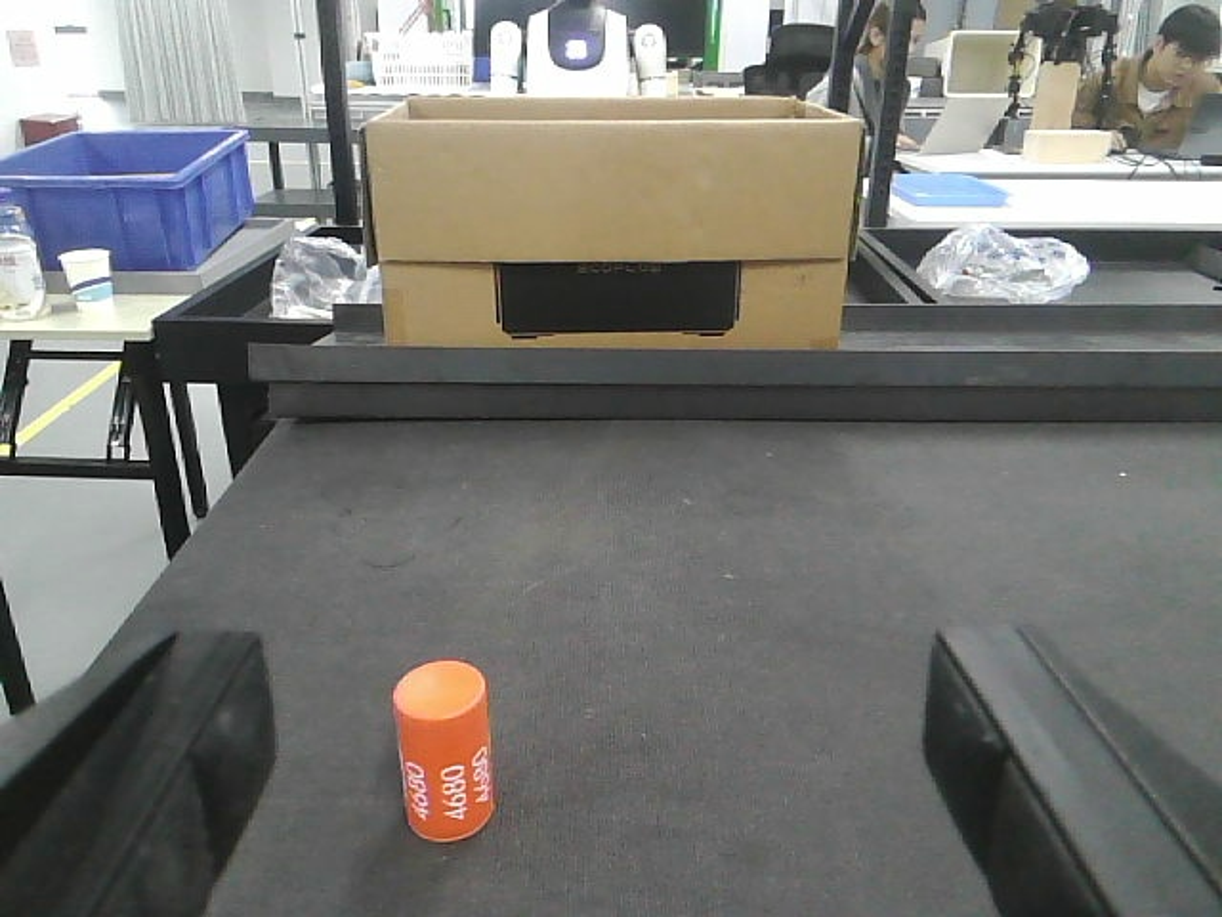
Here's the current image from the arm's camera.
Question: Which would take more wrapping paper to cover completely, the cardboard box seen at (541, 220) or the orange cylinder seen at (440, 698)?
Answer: the cardboard box

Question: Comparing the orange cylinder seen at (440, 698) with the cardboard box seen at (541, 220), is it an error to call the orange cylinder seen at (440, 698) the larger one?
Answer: yes

